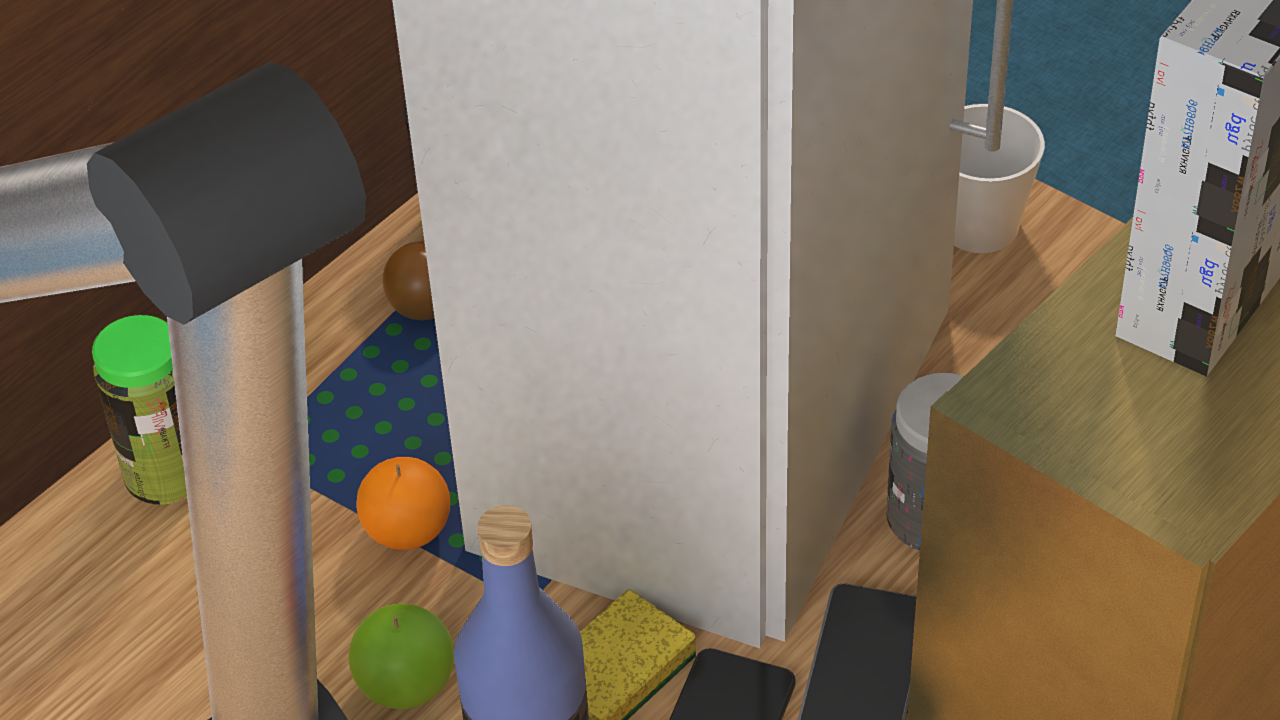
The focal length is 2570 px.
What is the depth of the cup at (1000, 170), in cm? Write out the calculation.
True span ≈ 11.0 cm
Opposite edges: (994, 251), (1005, 107)
Apparent span = √((1005 - 994)² + (251 - 107)²) = 144 px
Distance = focal length · true span / apparent span = 2570 · 11.0 / 144 = 196.3 cm
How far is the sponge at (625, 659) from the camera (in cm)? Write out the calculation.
True span ≈ 6.5 cm
Opposite edges: (591, 622), (656, 692)
Apparent span = √((656 - 591)² + (692 - 622)²) = 96 px
Distance = focal length · true span / apparent span = 2570 · 6.5 / 96 = 174.0 cm
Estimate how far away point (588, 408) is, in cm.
163.2
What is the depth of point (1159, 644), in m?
1.43
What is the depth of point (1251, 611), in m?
1.48
